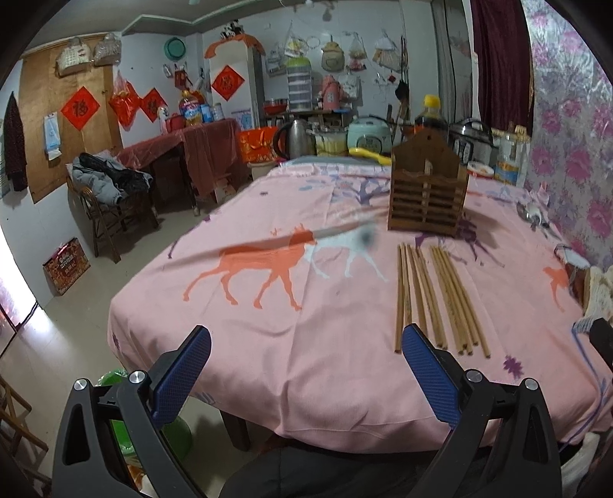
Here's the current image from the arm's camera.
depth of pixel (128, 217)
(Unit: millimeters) 1792 millimeters.
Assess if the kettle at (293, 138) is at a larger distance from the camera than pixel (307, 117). No.
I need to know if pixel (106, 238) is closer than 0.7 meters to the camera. No.
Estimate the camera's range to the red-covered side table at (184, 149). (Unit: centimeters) 139.0 centimeters.
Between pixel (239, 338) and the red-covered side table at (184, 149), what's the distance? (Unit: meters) 1.655 meters.
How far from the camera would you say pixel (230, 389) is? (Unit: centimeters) 20.7 centimeters.
